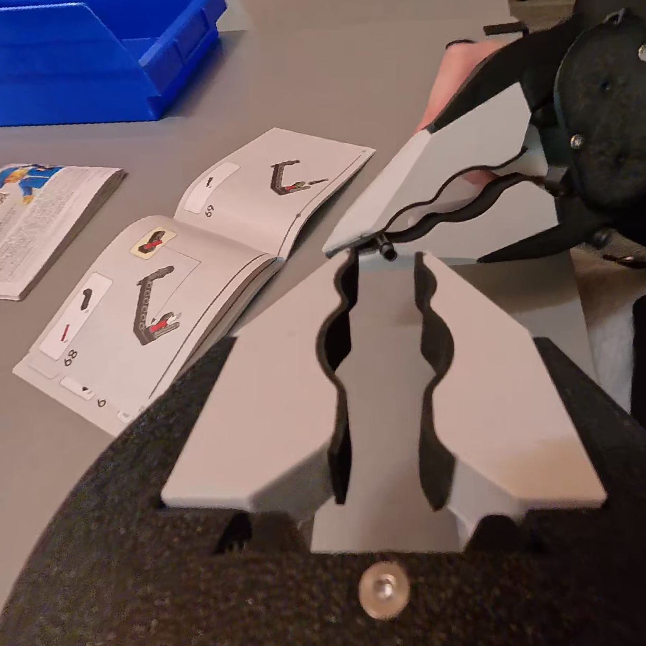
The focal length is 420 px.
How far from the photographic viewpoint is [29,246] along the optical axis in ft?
1.122

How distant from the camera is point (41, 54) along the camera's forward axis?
38.6 centimetres

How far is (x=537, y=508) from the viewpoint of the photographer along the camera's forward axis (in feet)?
0.197

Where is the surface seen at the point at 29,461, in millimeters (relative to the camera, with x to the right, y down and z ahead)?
(-144, 69, 247)

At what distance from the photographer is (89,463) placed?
0.238 meters

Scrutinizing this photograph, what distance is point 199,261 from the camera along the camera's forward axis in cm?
27.6

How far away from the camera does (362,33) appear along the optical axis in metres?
0.466

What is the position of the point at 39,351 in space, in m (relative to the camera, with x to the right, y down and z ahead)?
(-0.163, 0.015, 0.285)

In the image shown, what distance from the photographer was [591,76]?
0.479 feet

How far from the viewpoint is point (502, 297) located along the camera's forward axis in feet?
0.768

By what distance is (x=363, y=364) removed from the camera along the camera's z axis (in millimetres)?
232

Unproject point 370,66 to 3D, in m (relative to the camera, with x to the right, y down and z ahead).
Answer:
(0.054, -0.267, 0.418)

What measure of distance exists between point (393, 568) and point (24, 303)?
334mm
